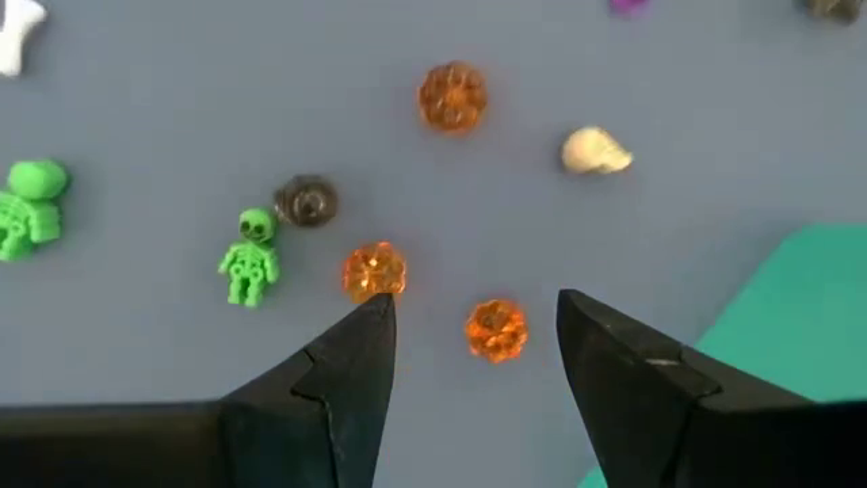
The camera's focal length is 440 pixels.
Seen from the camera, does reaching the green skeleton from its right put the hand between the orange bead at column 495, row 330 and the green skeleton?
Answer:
yes
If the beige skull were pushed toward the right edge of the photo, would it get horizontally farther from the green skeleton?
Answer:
yes
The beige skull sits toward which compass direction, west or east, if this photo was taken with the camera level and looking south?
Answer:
west
